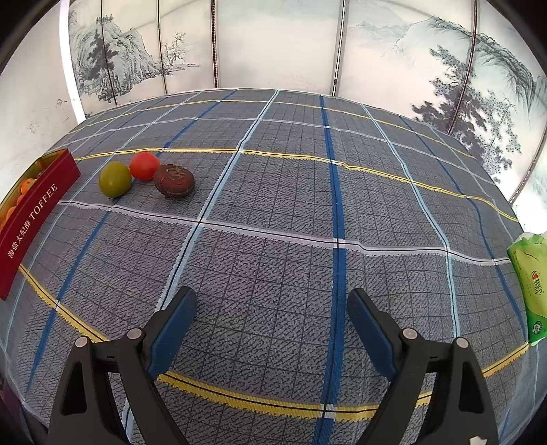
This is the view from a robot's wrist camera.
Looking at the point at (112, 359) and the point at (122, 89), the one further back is the point at (122, 89).
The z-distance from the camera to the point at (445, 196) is 193 mm.
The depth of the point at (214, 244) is 142 mm.
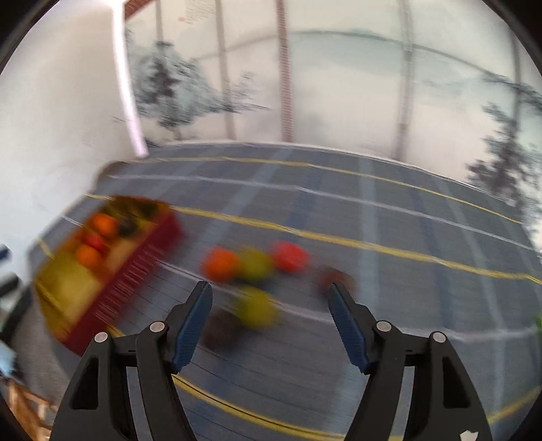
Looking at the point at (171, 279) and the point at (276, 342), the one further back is the point at (171, 279).
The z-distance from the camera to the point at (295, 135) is 857 mm.
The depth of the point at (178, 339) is 64 mm.
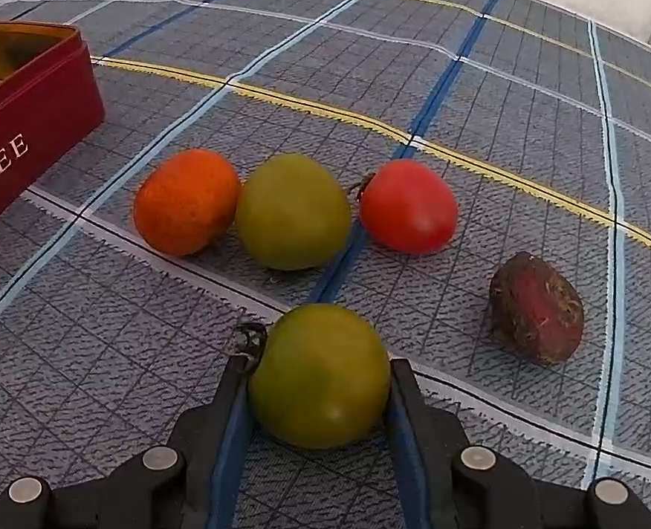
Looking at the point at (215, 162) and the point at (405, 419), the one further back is the point at (215, 162).
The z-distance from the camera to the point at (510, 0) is 372 mm.
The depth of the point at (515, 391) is 129 mm.
